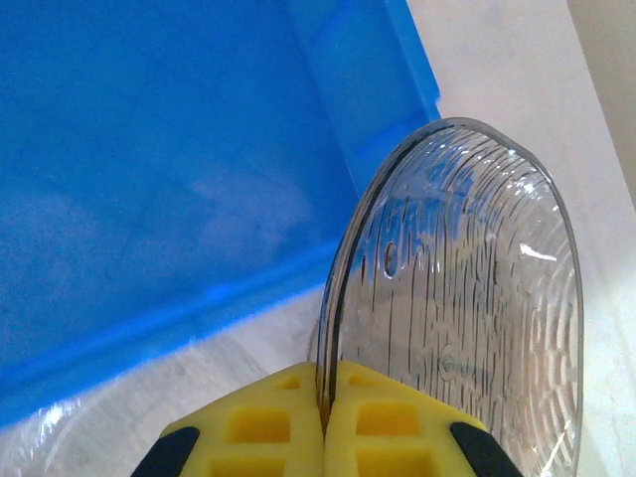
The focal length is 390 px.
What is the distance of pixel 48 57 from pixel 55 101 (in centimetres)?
2.8

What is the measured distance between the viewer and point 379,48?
253mm

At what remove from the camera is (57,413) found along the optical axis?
0.212 m

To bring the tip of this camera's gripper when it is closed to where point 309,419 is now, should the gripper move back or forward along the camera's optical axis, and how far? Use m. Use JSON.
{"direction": "back", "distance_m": 0.028}

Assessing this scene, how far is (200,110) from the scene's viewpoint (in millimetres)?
271

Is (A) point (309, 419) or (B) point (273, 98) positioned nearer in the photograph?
(A) point (309, 419)

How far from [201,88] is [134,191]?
0.087m

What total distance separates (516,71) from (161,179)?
419 millimetres

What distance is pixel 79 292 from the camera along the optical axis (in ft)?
0.732

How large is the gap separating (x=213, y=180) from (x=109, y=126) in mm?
70

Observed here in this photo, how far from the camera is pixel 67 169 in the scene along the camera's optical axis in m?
0.229

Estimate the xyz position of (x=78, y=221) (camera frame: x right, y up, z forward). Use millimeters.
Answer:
(-141, 10, 228)

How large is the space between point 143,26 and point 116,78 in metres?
0.044

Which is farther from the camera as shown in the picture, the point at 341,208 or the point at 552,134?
the point at 552,134

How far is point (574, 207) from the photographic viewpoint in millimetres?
465

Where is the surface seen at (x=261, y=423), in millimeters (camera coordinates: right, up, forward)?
(-10, -34, 72)

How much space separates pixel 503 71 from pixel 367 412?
47.8 centimetres

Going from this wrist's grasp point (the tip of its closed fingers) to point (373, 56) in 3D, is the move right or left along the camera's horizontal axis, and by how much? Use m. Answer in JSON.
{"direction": "right", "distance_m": 0.035}

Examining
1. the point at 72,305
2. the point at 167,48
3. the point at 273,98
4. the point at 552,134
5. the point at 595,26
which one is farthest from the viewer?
the point at 595,26

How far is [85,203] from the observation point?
23.1 centimetres

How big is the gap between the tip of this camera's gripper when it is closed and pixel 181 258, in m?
0.183

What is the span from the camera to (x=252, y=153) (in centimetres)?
28.4

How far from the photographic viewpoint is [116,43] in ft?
0.827

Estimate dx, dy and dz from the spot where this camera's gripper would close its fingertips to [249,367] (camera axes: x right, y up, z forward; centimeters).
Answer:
(-4.8, -5.3, 17.1)

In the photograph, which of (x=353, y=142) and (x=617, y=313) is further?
(x=617, y=313)

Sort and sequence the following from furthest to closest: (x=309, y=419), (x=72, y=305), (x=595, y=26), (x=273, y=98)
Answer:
(x=595, y=26) → (x=273, y=98) → (x=72, y=305) → (x=309, y=419)

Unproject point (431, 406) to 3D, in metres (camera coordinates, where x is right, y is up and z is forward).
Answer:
(0.020, -0.030, 0.069)
